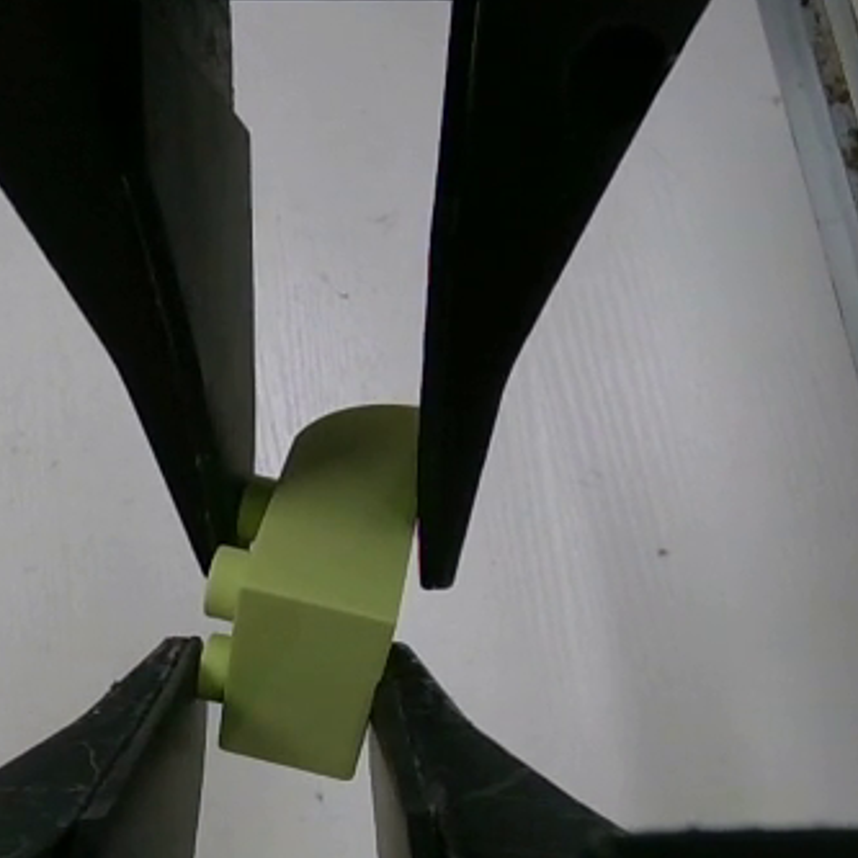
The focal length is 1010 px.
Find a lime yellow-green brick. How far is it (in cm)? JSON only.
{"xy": [310, 601], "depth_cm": 12.2}
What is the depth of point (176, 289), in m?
0.10
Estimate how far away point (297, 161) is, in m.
0.42
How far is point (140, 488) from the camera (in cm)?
41.1
